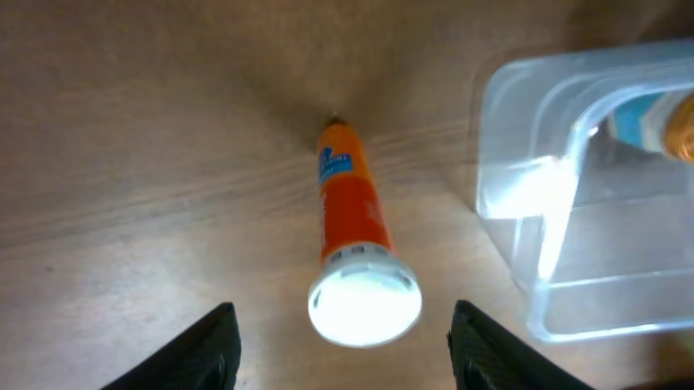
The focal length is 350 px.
Question: For a two-finger grasp, how wide is the white cap, in centimeters? Roughly is fine. Reply in plain English.
Answer: Around 3 centimeters, I'd say.

Question: Give me the range from the camera to the white cap. Report lengths in centimeters. Roughly is fine. Reply in plain English.
Answer: It's roughly 11 centimeters from the lens.

